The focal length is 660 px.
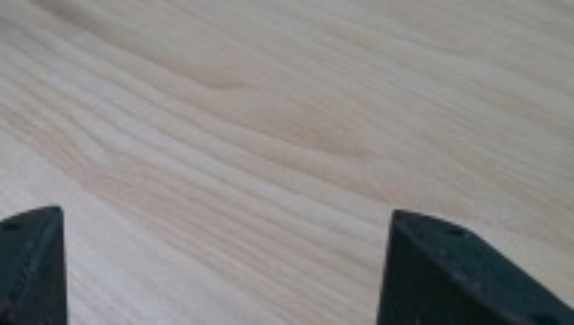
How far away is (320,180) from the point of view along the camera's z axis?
0.215 metres

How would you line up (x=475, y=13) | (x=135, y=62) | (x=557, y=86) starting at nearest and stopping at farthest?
(x=135, y=62) → (x=557, y=86) → (x=475, y=13)

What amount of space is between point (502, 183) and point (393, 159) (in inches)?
1.46

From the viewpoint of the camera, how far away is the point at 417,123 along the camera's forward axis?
25.5 centimetres

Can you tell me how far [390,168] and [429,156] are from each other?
18 mm

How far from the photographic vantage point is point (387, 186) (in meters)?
0.221

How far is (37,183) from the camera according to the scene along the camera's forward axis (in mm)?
181

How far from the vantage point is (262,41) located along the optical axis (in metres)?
0.276

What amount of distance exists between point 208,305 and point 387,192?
0.078 meters

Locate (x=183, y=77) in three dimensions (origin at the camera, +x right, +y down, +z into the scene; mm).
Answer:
(-38, -31, 242)

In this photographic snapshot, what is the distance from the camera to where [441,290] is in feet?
0.293

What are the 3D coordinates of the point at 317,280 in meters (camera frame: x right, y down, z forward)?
(0.008, 0.032, 0.180)

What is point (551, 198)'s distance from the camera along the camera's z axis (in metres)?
0.238

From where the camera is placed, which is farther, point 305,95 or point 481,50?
point 481,50

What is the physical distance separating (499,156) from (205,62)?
11.1 cm

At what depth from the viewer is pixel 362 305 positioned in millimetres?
178

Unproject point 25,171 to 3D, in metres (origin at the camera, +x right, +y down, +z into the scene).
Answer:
(-0.076, 0.002, 0.184)

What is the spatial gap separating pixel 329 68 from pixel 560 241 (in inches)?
4.12

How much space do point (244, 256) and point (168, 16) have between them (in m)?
0.133

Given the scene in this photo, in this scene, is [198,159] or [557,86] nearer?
[198,159]

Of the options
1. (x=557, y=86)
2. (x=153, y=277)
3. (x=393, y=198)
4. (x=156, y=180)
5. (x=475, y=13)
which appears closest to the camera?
(x=153, y=277)

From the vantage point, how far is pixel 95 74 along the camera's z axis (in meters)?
0.231
